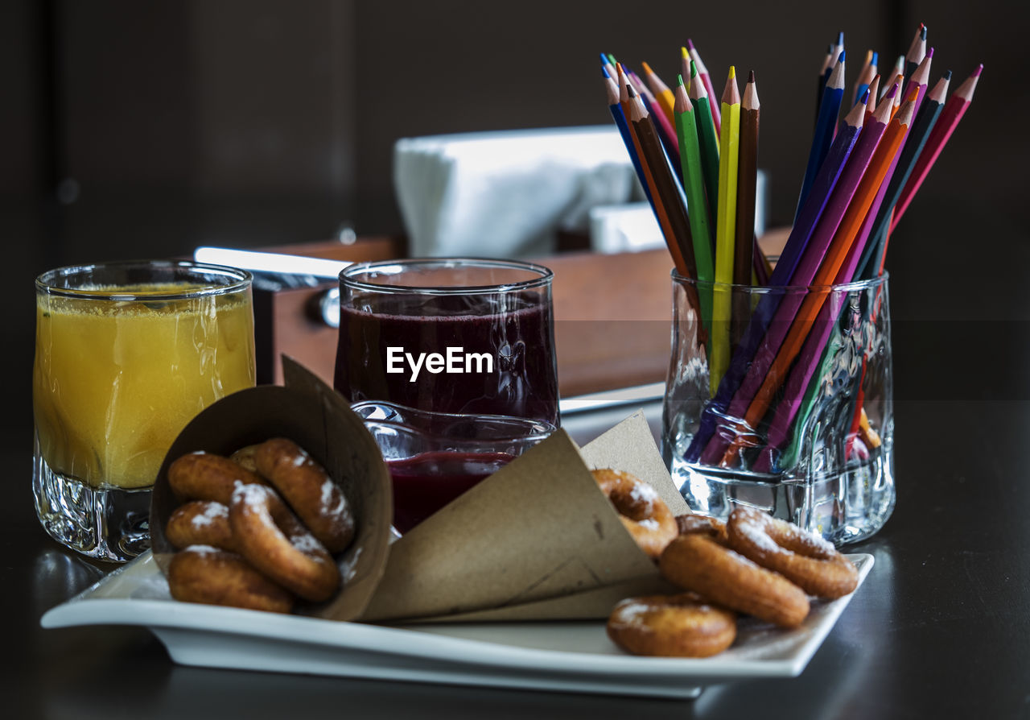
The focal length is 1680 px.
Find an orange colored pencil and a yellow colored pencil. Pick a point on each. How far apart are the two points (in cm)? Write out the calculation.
Orange colored pencil: pixel (831, 261), depth ~ 65.9 cm
Yellow colored pencil: pixel (724, 232), depth ~ 66.8 cm
Offset across the image ~ 4.3 cm
Depth offset = 66.8 - 65.9 = 0.9 cm
Total distance = sqrt(offset across the image**2 + depth offset**2) = sqrt(4.3**2 + 0.9**2) = 4.4 cm
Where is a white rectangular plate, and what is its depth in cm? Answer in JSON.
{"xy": [437, 646], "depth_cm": 54.0}
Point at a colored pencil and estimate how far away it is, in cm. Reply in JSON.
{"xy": [776, 279], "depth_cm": 66.8}
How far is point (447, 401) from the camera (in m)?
0.644
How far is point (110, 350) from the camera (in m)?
0.636
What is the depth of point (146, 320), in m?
0.637
